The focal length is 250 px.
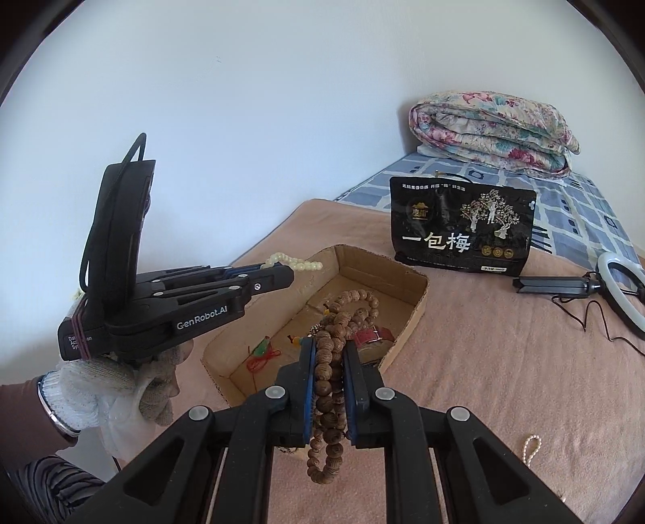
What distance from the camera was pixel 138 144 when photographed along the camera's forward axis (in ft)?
0.288

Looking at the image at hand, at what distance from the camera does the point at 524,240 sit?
0.941 ft

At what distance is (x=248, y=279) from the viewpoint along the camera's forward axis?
0.546 ft

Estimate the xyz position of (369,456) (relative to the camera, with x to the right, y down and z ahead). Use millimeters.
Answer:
(46, 179, 202)

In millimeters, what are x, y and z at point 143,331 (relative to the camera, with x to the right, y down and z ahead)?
(-89, 25, 96)

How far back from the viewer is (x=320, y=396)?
0.104m

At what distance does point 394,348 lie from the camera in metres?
0.240

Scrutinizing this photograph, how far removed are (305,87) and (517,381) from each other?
74.0cm

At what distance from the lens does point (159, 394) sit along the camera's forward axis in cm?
13.5

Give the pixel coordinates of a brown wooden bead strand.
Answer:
(328, 354)

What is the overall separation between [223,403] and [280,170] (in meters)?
0.505

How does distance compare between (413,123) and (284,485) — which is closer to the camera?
(284,485)

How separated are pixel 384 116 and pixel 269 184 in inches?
23.63

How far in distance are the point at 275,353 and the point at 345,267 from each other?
0.574ft

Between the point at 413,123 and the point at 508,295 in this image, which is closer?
the point at 508,295

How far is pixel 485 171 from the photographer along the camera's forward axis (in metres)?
0.731

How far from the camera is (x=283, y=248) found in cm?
51.4

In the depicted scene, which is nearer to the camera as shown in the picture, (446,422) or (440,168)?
(446,422)
